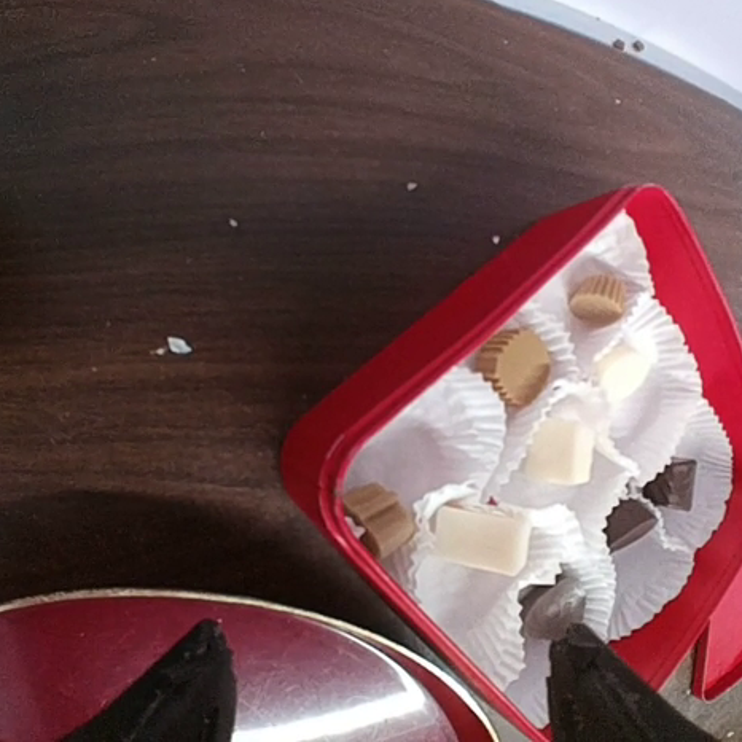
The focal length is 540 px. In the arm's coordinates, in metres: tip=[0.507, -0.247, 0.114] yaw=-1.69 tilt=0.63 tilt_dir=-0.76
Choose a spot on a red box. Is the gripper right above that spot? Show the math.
Red box: at (320, 446)
Going straight down, the gripper lands at: (279, 540)
Error right in the image ~ 0.003 m
Error up in the image ~ 0.038 m
Image right, in the arm's axes = (cos(yaw), sin(yaw)) = (cos(-1.69), sin(-1.69)) = (-0.119, -0.993)
Image up, in the arm's axes = (-sin(yaw), cos(yaw)) = (0.993, -0.119)
Move = error right * image right + error up * image up = 0.003 * (-0.119, -0.993) + 0.038 * (0.993, -0.119) = (0.037, -0.008) m
New position = tip + move = (0.507, -0.247) + (0.037, -0.008) = (0.544, -0.255) m
Distance to move = sqrt(0.037**2 + (-0.008)**2) = 0.038 m
Lined up (within 0.02 m)? 0.038 >= 0.02, so no
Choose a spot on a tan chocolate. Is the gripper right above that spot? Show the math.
Tan chocolate: at (601, 295)
Going straight down, the gripper lands at: (279, 540)
Error right in the image ~ 0.131 m
Error up in the image ~ 0.097 m
Image right, in the arm's axes = (cos(yaw), sin(yaw)) = (cos(-1.69), sin(-1.69)) = (-0.119, -0.993)
Image up, in the arm's axes = (-sin(yaw), cos(yaw)) = (0.993, -0.119)
Move = error right * image right + error up * image up = 0.131 * (-0.119, -0.993) + 0.097 * (0.993, -0.119) = (0.081, -0.142) m
New position = tip + move = (0.507, -0.247) + (0.081, -0.142) = (0.588, -0.389) m
Distance to move = sqrt(0.081**2 + (-0.142)**2) = 0.163 m
Lined up (within 0.02 m)? 0.163 >= 0.02, so no
